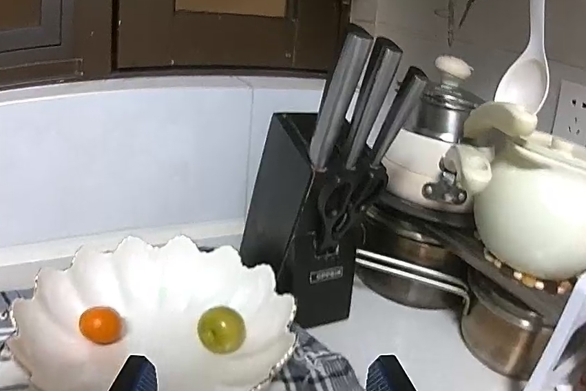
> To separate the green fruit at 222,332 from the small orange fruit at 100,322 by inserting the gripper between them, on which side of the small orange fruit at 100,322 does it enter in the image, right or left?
Right.
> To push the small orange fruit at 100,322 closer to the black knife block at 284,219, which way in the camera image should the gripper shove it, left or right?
Right.
